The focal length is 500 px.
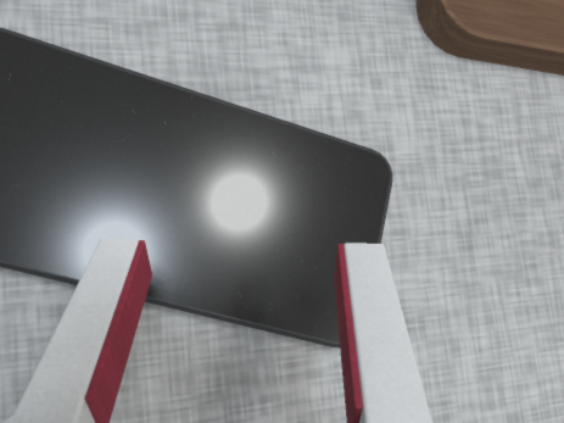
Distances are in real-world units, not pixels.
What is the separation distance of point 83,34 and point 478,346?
0.194 m

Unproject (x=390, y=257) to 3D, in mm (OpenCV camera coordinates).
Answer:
(43, 18, 199)

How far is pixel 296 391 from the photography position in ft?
0.592

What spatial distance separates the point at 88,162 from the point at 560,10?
0.224 meters

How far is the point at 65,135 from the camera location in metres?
0.168

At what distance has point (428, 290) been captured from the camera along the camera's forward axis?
7.91 inches

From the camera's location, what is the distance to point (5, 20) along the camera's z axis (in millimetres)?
177

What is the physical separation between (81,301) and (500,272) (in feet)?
0.562

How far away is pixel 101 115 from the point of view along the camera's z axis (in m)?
0.172

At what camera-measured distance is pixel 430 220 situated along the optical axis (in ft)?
0.678

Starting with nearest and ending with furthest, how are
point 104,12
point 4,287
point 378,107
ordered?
point 4,287, point 104,12, point 378,107

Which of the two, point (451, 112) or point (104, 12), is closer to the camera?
point (104, 12)

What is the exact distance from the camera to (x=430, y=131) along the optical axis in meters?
0.214

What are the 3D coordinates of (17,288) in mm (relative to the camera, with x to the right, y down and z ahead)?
(-87, 25, 163)

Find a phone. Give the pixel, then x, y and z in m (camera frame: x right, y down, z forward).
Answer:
[160,181], at (-0.042, -0.011, 0.173)

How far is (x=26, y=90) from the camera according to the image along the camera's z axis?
0.548 ft

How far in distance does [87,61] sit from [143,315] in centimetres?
9.0

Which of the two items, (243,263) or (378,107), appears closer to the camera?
(243,263)
